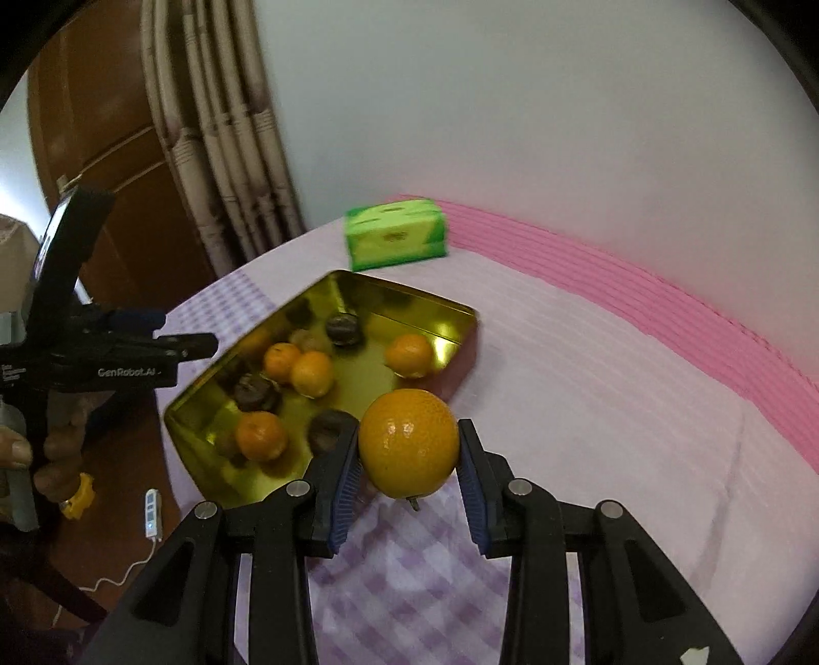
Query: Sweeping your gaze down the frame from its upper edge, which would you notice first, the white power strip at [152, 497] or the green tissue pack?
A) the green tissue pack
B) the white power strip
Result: A)
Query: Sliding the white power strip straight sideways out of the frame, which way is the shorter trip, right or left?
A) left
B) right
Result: A)
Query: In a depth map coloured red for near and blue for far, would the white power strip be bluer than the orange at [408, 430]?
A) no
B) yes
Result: B)
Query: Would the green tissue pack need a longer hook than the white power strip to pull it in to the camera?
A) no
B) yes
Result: A)
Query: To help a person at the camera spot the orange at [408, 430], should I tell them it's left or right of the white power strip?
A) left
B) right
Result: B)
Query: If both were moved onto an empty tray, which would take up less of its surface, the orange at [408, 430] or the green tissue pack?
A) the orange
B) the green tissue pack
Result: A)
